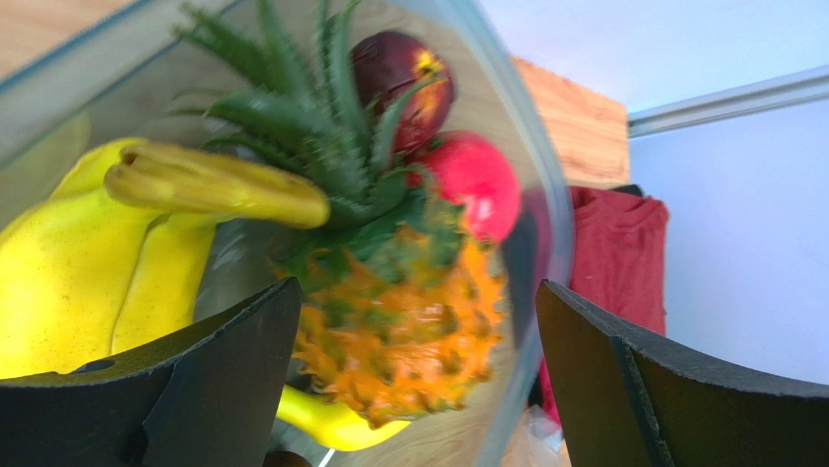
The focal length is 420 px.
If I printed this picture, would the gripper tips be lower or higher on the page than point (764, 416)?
higher
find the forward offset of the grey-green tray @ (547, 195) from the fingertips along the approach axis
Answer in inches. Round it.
8 in
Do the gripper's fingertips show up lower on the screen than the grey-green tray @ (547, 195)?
yes
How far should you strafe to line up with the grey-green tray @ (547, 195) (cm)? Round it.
11 cm right
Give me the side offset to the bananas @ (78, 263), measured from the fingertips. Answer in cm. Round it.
11 cm left
